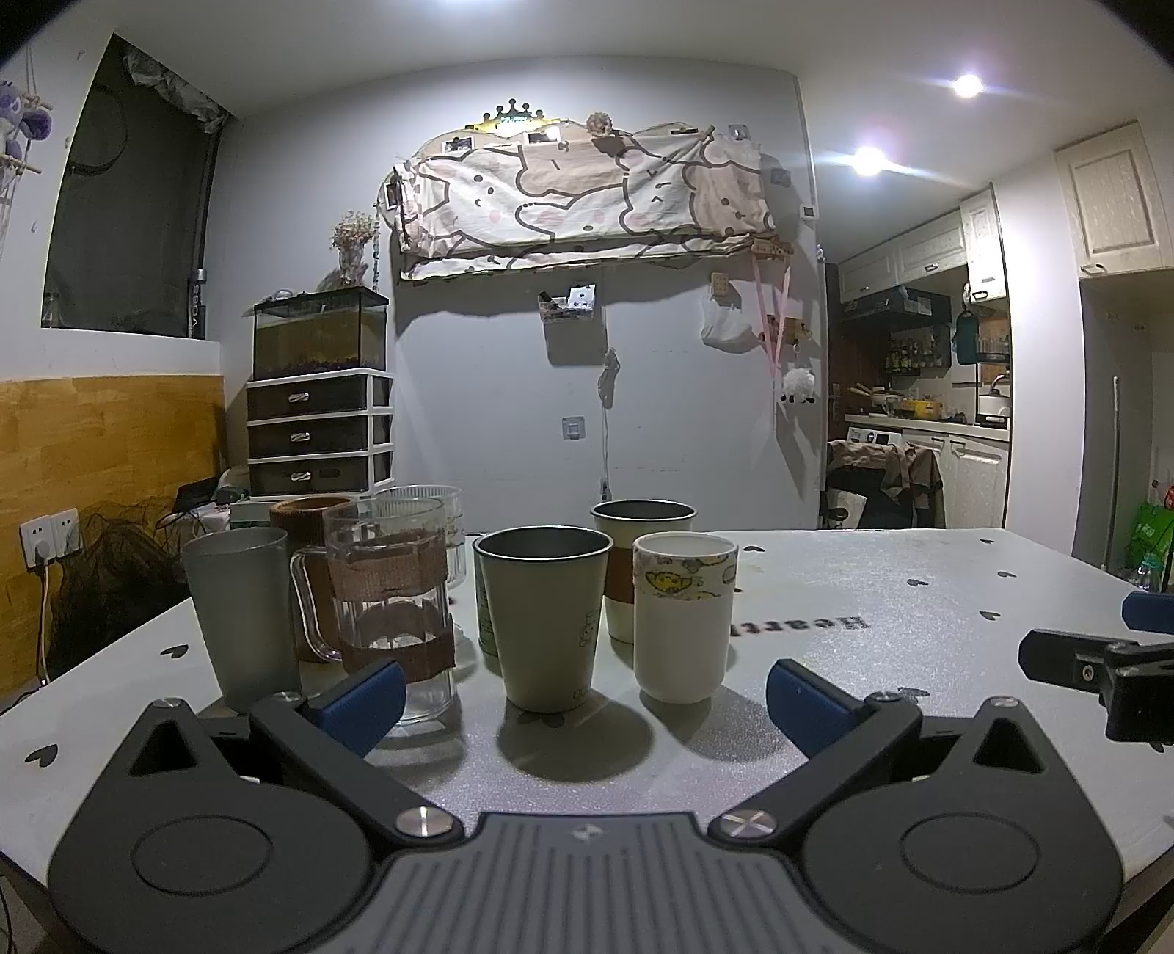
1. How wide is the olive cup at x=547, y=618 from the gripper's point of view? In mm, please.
~63 millimeters.
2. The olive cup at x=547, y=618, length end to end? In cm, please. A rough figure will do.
~12 centimeters.
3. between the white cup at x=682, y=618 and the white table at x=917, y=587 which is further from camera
The white table.
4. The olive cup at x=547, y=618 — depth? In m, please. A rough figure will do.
~0.30 meters.
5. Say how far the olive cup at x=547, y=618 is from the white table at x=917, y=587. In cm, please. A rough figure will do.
~44 centimeters.
